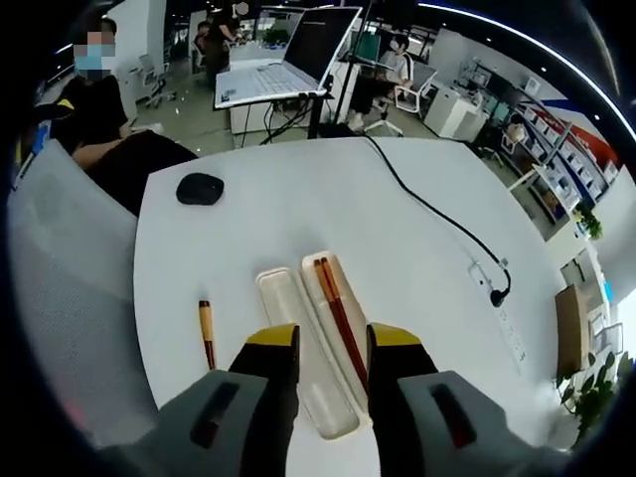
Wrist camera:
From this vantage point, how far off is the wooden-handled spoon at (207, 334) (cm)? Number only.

20.8

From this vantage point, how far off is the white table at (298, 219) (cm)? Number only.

34.6

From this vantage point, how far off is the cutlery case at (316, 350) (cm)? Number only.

23.1

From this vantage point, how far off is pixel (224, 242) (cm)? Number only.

29.4

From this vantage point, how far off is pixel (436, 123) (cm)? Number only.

273.1

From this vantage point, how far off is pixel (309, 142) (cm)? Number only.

49.3

